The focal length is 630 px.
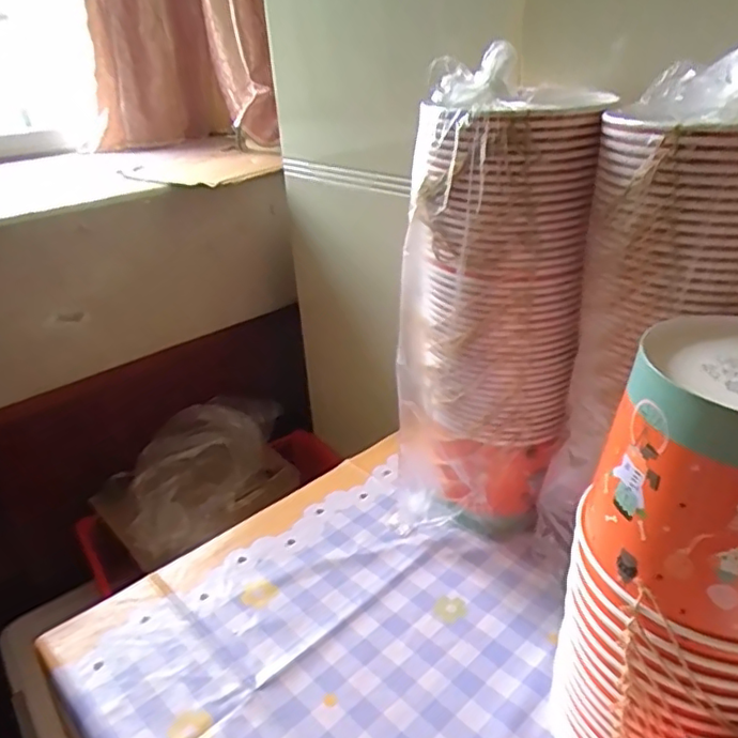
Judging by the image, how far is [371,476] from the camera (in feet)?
2.655

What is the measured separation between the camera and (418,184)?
0.569 meters

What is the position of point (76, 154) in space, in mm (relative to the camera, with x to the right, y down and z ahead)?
(-634, -465, 1357)

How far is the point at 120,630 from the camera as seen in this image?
1.940 ft

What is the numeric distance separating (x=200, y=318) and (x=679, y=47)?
0.922 metres

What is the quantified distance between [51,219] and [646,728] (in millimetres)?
877

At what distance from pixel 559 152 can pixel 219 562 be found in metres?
0.523

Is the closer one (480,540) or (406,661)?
(406,661)

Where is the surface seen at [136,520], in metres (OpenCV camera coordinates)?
(-0.338, 0.220, 0.910)

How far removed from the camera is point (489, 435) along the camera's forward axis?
0.627m

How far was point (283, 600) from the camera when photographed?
62.5 centimetres

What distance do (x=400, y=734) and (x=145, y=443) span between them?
70.9 cm

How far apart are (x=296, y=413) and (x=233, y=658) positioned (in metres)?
0.708

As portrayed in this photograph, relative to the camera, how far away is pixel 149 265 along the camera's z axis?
109.3 cm

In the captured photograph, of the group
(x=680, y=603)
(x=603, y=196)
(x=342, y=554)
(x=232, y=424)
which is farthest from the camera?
(x=232, y=424)

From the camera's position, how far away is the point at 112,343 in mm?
1092

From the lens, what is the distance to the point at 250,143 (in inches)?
55.55

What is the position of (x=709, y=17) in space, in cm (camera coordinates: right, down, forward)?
(40.8, -42.0, 74.9)

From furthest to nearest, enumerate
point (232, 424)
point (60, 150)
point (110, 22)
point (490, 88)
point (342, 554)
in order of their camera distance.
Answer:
point (110, 22) → point (60, 150) → point (232, 424) → point (342, 554) → point (490, 88)

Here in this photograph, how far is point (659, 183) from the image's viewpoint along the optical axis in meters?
0.428

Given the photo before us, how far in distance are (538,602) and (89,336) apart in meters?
0.811

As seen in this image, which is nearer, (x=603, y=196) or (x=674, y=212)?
(x=674, y=212)

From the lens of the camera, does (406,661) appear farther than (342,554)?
No
